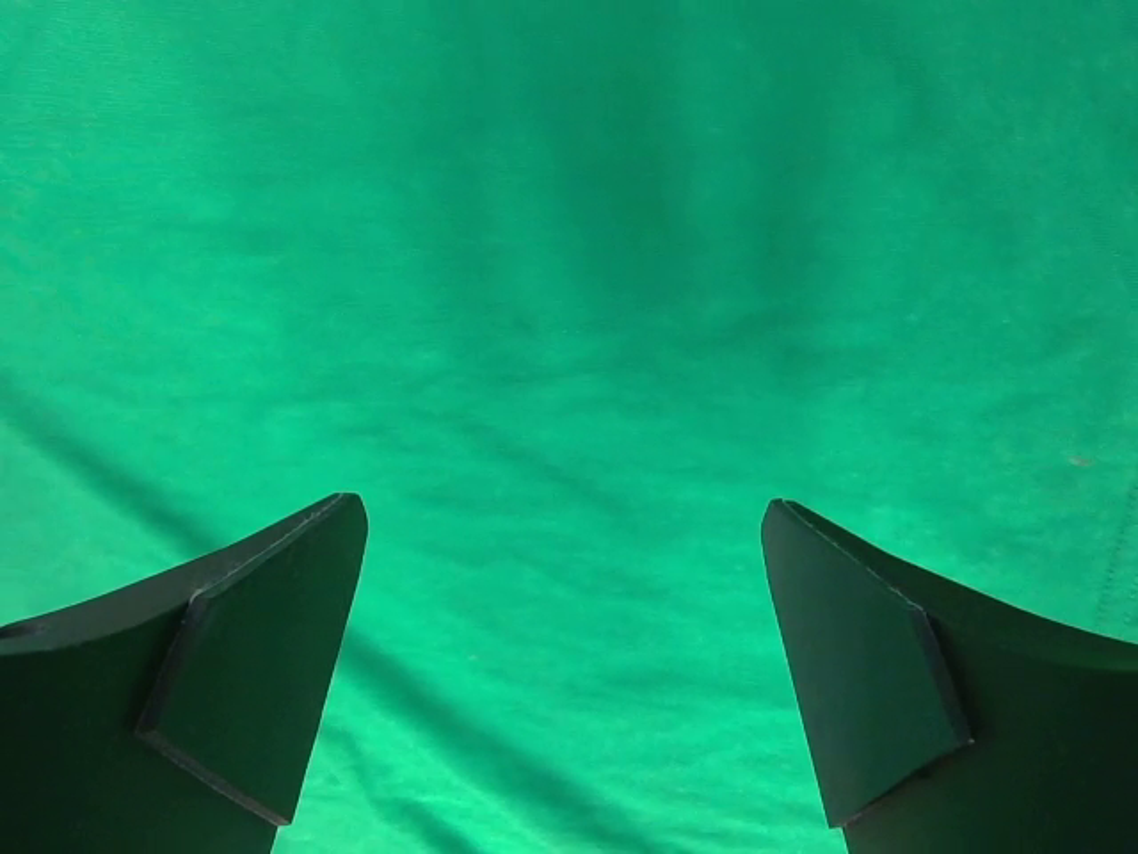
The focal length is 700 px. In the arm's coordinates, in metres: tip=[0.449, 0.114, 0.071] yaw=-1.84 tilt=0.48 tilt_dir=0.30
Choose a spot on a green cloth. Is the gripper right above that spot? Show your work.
Green cloth: at (578, 280)
Spot straight below the gripper: (612, 410)
Error right in the picture ≈ -0.010 m
Error up in the picture ≈ 0.036 m
Picture right, in the arm's axes = (cos(yaw), sin(yaw)) = (cos(-1.84), sin(-1.84)) = (-0.266, -0.964)
Picture up, in the arm's axes = (-sin(yaw), cos(yaw)) = (0.964, -0.266)
Move = error right × picture right + error up × picture up = -0.010 × (-0.266, -0.964) + 0.036 × (0.964, -0.266) = (0.037, 0.000) m
Target = tip + move = (0.449, 0.114) + (0.037, 0.000) = (0.486, 0.114) m
Distance to move = √(0.037² + 0.000²) = 0.037 m
Lined up (within 0.02 m)? 0.037 ≥ 0.02, so no
